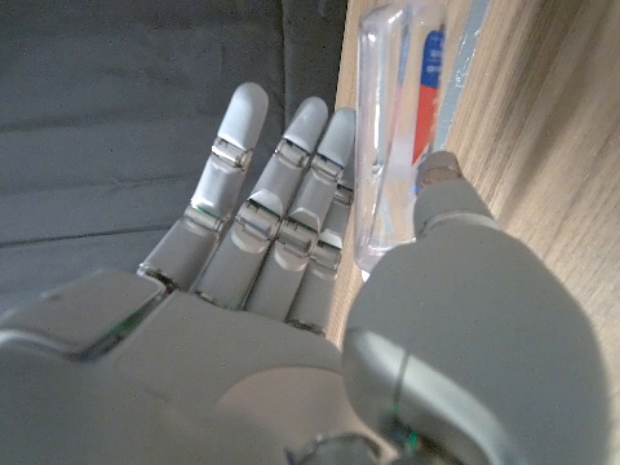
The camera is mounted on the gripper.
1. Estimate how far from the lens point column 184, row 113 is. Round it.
About 0.44 m.
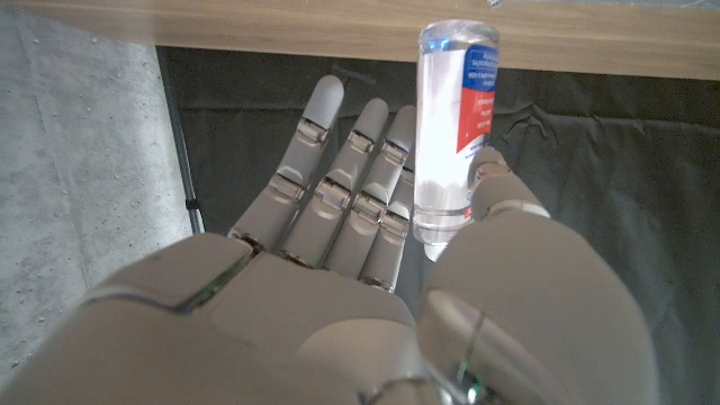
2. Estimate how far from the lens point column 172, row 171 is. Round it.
About 0.63 m.
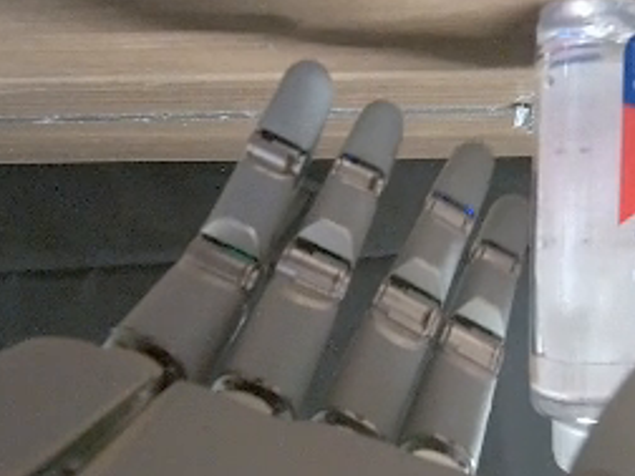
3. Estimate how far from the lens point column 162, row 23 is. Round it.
About 0.16 m.
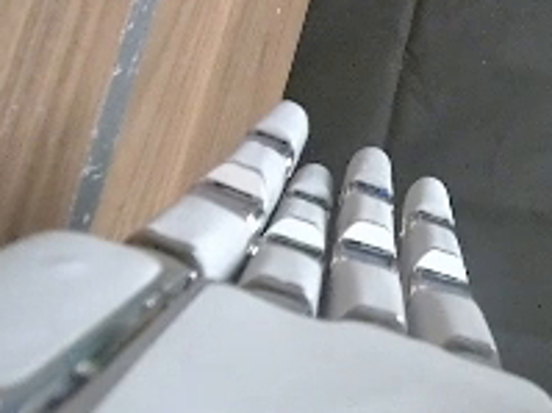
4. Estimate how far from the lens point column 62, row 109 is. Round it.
About 0.22 m.
